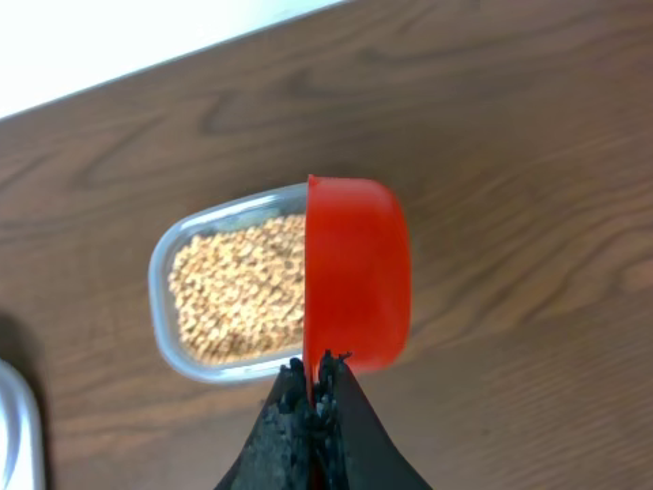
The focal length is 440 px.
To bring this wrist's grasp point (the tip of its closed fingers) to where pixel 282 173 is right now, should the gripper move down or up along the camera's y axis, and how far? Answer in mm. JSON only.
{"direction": "up", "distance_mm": 99}

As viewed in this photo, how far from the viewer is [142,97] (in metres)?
0.44

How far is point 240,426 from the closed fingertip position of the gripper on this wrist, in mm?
269

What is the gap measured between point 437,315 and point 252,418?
16.4cm

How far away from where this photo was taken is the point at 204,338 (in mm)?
302

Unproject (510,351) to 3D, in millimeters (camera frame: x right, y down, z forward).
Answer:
(138, 80, 340)

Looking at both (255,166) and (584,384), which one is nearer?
(584,384)

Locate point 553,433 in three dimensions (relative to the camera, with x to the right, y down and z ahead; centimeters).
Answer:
(16.0, 13.4, 32.0)

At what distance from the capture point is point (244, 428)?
33.4cm

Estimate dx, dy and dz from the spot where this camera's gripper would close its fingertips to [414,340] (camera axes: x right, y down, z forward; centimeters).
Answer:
(7.3, 4.0, 25.3)

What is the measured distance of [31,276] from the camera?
0.38 m

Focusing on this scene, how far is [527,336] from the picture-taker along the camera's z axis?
1.123 ft

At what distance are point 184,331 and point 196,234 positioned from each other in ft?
0.23

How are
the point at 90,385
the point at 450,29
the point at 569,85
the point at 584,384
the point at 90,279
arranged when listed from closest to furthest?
the point at 584,384 → the point at 90,385 → the point at 90,279 → the point at 569,85 → the point at 450,29

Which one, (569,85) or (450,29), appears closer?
(569,85)

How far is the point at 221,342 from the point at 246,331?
19 millimetres

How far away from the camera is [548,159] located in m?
0.39

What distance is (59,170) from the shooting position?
16.36 inches

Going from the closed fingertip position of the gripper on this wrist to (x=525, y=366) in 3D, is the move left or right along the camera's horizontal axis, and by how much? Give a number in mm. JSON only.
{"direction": "right", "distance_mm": 153}

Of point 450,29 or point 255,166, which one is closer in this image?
point 255,166

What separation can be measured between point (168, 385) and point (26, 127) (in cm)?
30.9

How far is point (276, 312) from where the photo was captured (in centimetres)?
30.5

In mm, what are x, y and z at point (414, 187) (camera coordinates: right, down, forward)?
(75, -50, 388)

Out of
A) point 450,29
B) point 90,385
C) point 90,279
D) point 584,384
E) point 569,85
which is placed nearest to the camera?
point 584,384

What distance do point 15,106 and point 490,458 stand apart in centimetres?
53.9

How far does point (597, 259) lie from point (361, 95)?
0.802 feet

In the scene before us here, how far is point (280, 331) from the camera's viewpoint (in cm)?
30.4
